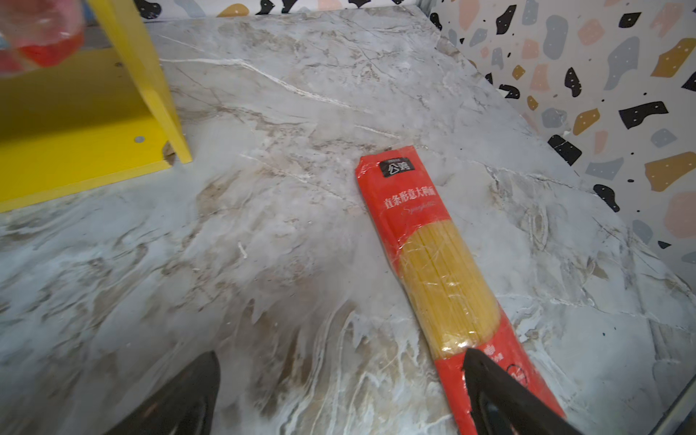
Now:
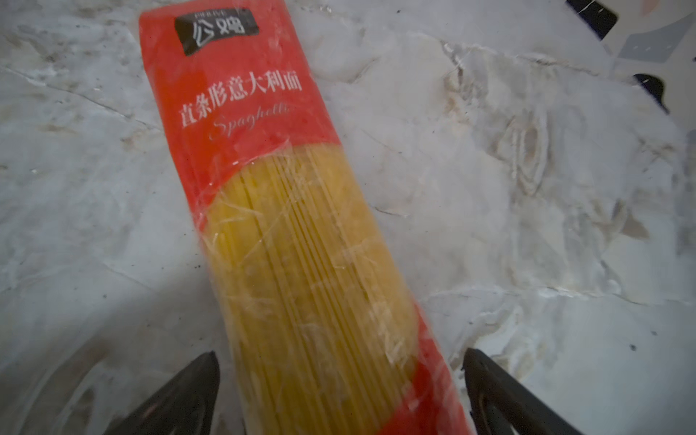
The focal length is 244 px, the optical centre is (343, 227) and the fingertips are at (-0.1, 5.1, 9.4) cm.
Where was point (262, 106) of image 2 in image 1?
[423, 202]
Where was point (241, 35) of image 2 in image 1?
[409, 170]
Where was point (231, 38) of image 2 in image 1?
[405, 172]
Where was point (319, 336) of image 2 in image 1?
[461, 299]
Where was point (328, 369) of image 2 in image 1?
[467, 312]
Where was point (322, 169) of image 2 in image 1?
[450, 231]
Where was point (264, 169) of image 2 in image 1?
[428, 229]
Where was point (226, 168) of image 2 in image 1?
[411, 228]
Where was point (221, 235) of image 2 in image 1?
[411, 256]
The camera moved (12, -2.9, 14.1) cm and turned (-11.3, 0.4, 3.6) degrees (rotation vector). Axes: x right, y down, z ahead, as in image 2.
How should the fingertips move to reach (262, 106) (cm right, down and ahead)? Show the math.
In image 1: (423, 202)
Lens distortion: small
Corrected for the turn = (423, 202) rotated by (11.3, -0.4, -3.6) degrees = (421, 147)
Disparity in x = 421 - 262 = 159 px
Pixels from centre = 421 - 343 = 78 px
Depth = (focal length · move right - pixels from centre · move ahead) / disparity = (244 · 12 - 78 · 14.1) / 159 = (2928 - 1099.8) / 159 = 1828.2 / 159 = 11.5 cm
Right of the camera ≈ -3.8 cm
Down from the camera ≈ -5.3 cm
Offset = (right, down, depth) - fingertips = (-3.8, -5.3, 11.5) - (-0.1, 5.1, 9.4) = (-3.7, -10.4, 2.1) cm
Between the fingers? no
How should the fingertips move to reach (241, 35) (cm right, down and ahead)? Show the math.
In image 1: (409, 170)
Lens distortion: small
Corrected for the turn = (409, 170) rotated by (11.3, -0.4, -3.6) degrees = (406, 112)
Disparity in x = 406 - 241 = 165 px
Pixels from centre = 406 - 343 = 63 px
Depth = (focal length · move right - pixels from centre · move ahead) / disparity = (244 · 12 - 63 · 14.1) / 165 = (2928 - 888.3) / 165 = 2039.7 / 165 = 12.4 cm
Right of the camera ≈ -5.2 cm
Down from the camera ≈ -9.1 cm
Offset = (right, down, depth) - fingertips = (-5.2, -9.1, 12.4) - (-0.1, 5.1, 9.4) = (-5.1, -14.2, 3.0) cm
Between the fingers? no
